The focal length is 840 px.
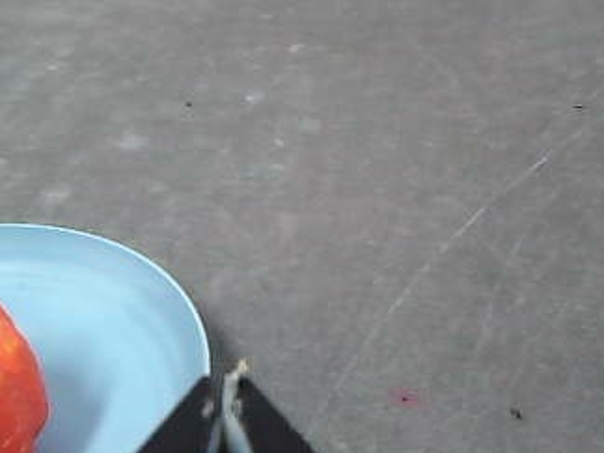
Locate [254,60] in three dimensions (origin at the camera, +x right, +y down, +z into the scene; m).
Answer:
(-0.032, -0.111, 0.563)

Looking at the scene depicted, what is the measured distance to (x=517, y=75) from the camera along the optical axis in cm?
52.7

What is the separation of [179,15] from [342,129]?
23.3 centimetres

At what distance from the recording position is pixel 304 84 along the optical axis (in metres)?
0.528

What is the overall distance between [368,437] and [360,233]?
121mm

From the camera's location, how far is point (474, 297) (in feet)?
1.135

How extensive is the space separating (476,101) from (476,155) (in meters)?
0.066

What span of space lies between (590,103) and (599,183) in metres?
0.089

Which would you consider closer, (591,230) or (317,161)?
(591,230)

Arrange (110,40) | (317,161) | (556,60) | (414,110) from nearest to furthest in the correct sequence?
(317,161)
(414,110)
(556,60)
(110,40)

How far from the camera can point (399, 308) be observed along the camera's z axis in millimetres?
341

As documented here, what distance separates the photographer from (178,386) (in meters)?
0.295

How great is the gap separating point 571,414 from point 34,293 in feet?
0.689

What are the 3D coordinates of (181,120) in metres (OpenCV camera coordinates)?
(-0.071, -0.063, 0.492)

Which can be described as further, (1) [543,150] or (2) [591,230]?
(1) [543,150]

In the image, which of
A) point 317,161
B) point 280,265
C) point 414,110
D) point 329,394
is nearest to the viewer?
point 329,394

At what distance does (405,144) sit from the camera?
458 millimetres

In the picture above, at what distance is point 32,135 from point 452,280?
0.862 ft

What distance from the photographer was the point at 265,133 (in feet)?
1.556

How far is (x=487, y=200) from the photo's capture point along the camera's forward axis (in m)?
0.408

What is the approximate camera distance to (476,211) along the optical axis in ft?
1.313

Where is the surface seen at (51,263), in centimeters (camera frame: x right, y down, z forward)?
(-10.5, 1.6, 34.6)
